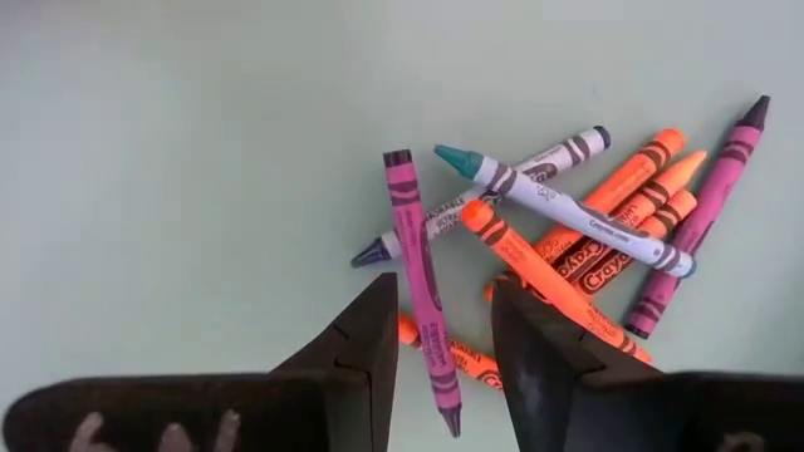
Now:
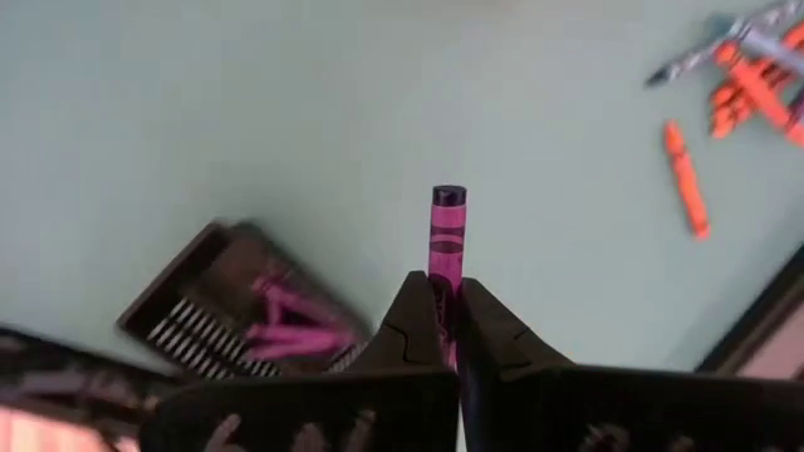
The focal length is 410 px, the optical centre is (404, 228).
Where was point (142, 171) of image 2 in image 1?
out of view
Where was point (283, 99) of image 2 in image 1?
out of view
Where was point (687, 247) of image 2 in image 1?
out of view
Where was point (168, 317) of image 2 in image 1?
out of view
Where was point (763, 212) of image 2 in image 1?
out of view
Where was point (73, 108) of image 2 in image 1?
out of view
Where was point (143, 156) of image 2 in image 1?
out of view
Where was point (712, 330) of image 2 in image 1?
out of view
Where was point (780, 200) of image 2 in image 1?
out of view
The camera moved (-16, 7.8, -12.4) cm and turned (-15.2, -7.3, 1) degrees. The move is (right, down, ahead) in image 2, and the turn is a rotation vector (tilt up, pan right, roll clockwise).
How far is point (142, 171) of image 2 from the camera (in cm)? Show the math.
In image 1: out of view, so can't triangulate
Depth ≈ 28.8 cm
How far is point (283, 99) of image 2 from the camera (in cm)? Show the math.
In image 1: out of view, so can't triangulate
Depth ≈ 27.2 cm
